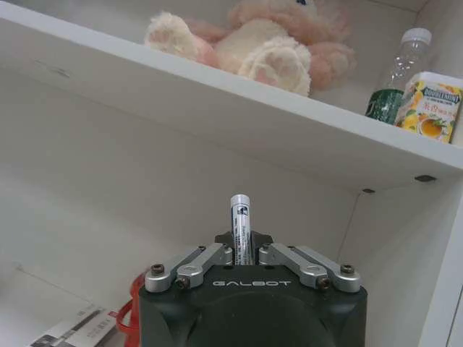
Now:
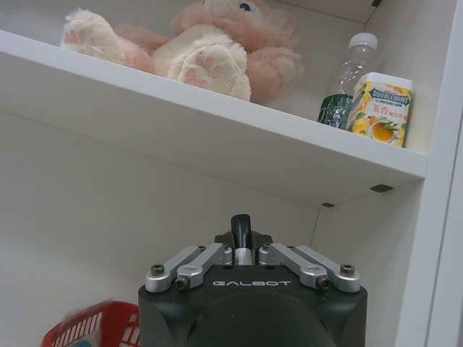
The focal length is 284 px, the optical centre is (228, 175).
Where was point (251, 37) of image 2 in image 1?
[305, 31]
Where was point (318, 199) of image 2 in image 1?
[358, 185]
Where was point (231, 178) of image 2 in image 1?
[278, 162]
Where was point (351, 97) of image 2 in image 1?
[401, 92]
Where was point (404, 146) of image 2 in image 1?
[450, 142]
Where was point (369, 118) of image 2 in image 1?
[419, 114]
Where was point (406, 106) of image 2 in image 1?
[456, 104]
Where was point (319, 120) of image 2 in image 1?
[368, 112]
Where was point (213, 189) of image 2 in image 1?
[260, 171]
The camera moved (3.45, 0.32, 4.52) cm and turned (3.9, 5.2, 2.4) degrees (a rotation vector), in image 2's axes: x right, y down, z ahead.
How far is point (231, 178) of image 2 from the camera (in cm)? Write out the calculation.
In image 1: (278, 162)
Lens distortion: small
Without the rotation = (278, 162) rotated by (-3.9, -5.2, -2.4) degrees = (252, 180)
Shift in x = 252 - 231 = 21 px
Pixels from centre = 252 - 228 = 24 px
Depth = (focal length * move right - pixels from centre * move ahead) / shift = (284 * 3.45 - 24 * 4.52) / 21 = (979.8 - 108.48) / 21 = 871.32 / 21 = 41.5 cm
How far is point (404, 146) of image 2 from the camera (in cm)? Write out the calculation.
In image 1: (450, 142)
Lens distortion: small
Without the rotation = (450, 142) rotated by (-3.9, -5.2, -2.4) degrees = (409, 155)
Shift in y = 155 - 146 = 9 px, too small to triangulate
Depth ~ 24.2 cm
